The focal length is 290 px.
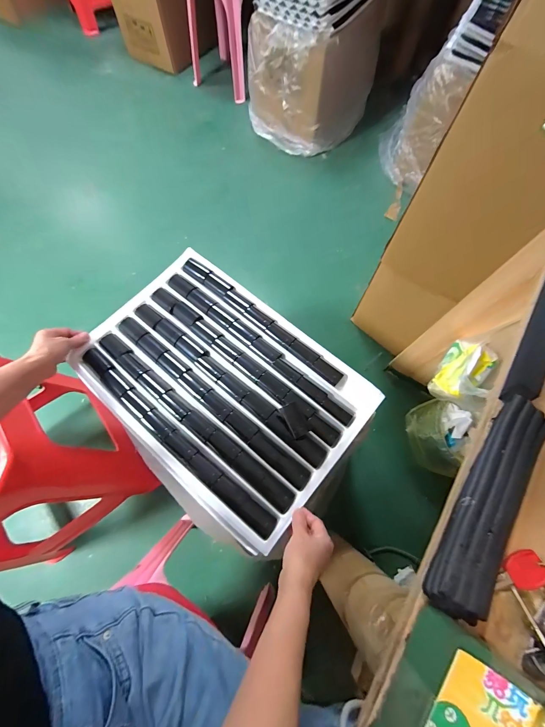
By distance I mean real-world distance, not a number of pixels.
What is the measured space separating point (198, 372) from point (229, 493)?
22.0cm

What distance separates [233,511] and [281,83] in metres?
1.759

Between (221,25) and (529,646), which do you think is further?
(221,25)

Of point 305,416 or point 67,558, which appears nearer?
point 305,416

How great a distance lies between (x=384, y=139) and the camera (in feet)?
4.753

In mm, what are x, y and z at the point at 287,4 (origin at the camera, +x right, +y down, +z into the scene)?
(62, -1431, 1139)

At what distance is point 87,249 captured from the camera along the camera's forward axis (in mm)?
1621

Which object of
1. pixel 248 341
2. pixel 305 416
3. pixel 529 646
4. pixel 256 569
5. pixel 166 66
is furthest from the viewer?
pixel 166 66

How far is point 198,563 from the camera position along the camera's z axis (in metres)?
0.864

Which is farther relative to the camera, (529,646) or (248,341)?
(248,341)

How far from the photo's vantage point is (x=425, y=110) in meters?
1.171

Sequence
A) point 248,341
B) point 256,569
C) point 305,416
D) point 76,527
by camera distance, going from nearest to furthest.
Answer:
point 305,416 → point 248,341 → point 76,527 → point 256,569

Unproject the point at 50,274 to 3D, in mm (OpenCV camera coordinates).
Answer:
(-1247, -500, 1604)

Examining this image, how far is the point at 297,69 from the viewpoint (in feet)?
3.928

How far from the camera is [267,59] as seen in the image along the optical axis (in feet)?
4.048

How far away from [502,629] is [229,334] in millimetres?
509

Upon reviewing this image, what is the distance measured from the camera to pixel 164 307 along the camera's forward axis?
0.588 meters

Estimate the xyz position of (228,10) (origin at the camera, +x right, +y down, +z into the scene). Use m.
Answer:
(-0.227, -1.814, 1.467)

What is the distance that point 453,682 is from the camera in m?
0.194

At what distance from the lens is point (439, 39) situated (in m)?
1.623

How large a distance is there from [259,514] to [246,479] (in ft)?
0.190

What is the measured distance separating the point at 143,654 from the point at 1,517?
353mm

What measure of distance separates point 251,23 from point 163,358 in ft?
5.352
